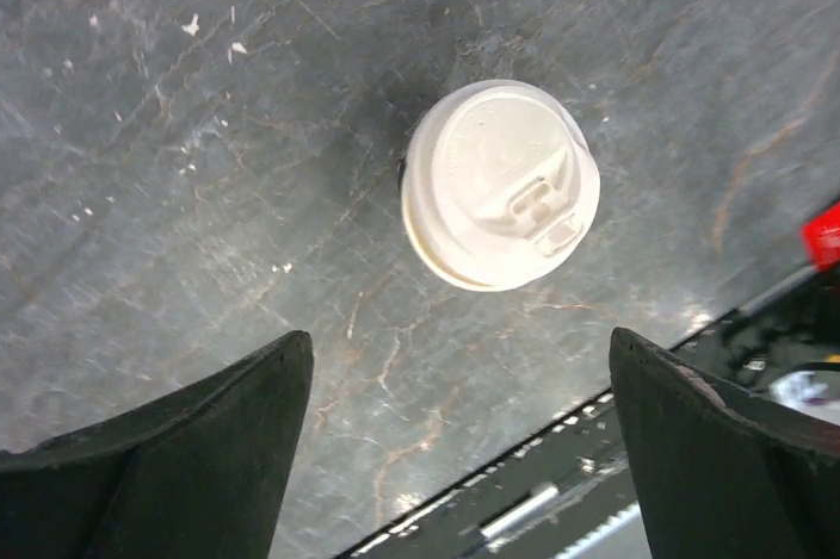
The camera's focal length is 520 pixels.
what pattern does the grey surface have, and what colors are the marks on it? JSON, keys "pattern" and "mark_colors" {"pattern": "marble-like veins and specks", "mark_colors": ["white", "orange-brown"]}
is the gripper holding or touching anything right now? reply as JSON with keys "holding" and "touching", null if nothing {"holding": null, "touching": null}
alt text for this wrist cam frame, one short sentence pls A white-lidded cup seen from above on a grey marbled surface, with two dark gripper fingers open below it.
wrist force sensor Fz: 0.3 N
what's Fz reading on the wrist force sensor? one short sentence The wrist force sensor reads 0.3 N on Fz.
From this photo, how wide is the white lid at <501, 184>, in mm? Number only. 88
